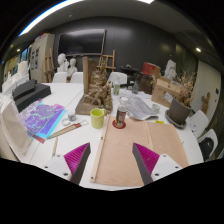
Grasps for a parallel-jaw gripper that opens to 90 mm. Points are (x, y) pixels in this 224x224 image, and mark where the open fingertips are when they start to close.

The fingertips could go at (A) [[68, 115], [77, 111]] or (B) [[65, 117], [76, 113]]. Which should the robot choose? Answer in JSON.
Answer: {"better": "B", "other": "finger_hits_object"}

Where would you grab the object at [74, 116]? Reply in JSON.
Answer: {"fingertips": [[66, 117], [76, 113]]}

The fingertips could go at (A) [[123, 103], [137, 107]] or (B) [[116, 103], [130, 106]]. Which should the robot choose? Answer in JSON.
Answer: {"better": "B", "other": "finger_hits_object"}

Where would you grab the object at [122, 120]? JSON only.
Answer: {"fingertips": [[118, 104], [129, 104]]}

